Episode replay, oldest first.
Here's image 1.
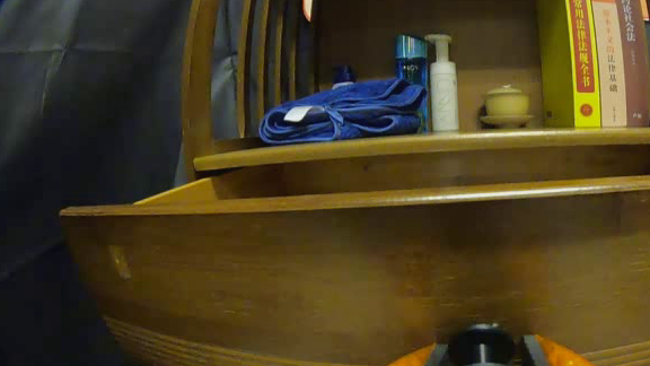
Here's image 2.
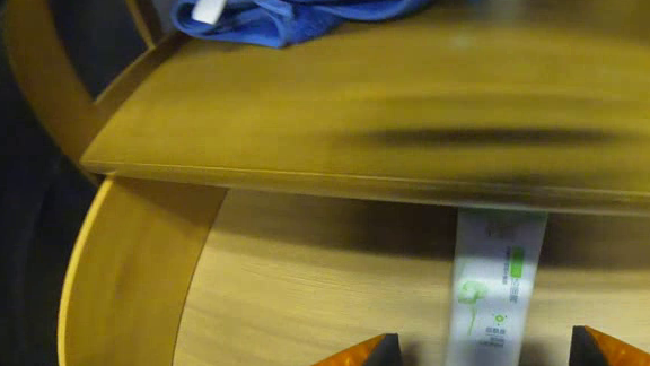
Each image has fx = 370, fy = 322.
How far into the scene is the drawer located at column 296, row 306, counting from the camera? about 23.1cm
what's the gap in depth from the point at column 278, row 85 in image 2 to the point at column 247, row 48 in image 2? about 5.1cm
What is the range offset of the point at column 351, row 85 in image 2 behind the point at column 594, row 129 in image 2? about 6.0cm
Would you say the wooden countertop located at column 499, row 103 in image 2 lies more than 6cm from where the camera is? yes
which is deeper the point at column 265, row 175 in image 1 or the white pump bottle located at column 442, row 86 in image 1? the white pump bottle located at column 442, row 86 in image 1
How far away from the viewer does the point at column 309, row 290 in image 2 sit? about 23.4cm
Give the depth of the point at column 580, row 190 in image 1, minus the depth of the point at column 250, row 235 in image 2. -17.1cm
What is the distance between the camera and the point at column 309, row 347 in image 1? about 16.7cm
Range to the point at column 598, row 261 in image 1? about 11.0cm
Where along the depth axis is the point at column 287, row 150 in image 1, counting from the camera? about 34.9cm
